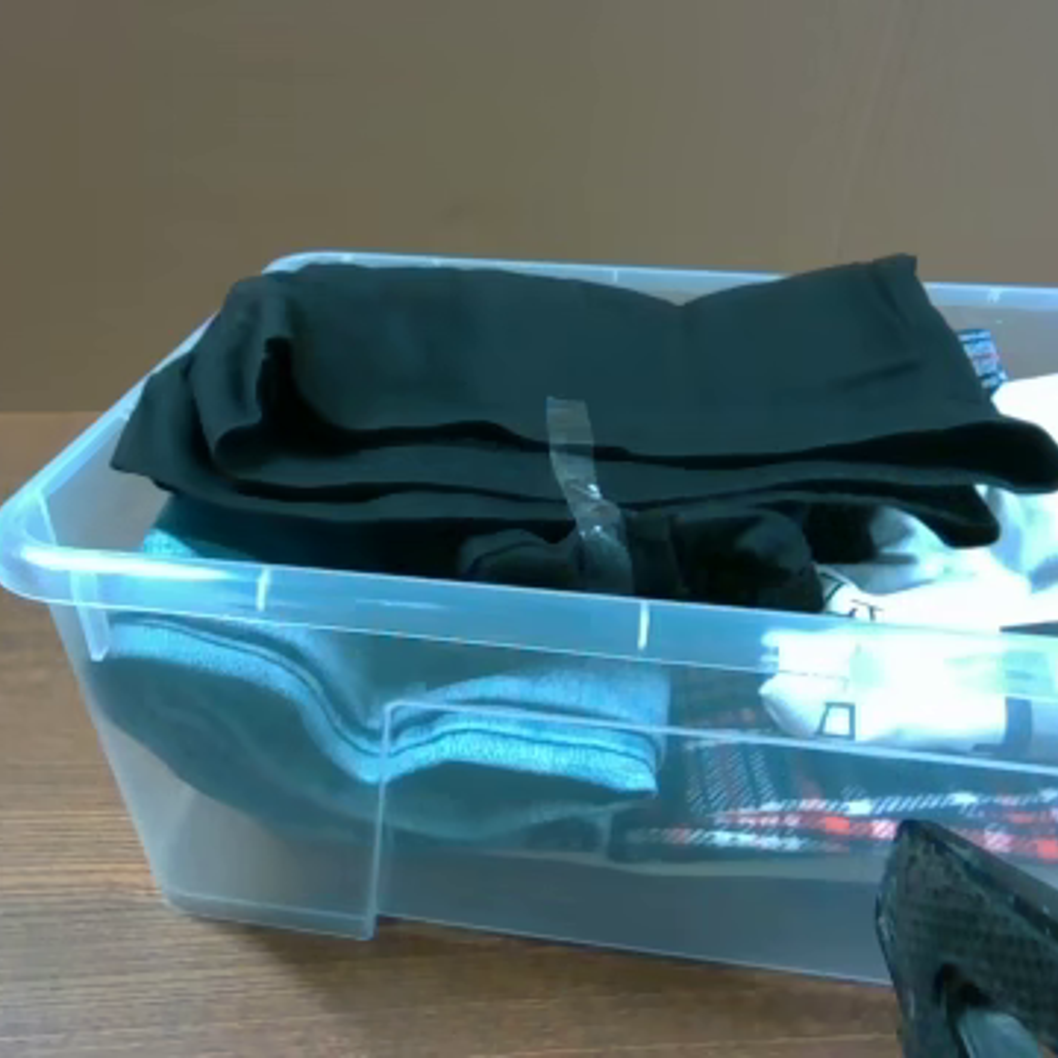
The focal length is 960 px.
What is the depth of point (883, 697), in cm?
19.8
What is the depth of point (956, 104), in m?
0.530
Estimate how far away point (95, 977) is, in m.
0.267
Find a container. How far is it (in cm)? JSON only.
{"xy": [357, 841], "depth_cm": 25.7}
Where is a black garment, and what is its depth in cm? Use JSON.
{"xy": [783, 395], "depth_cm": 28.7}
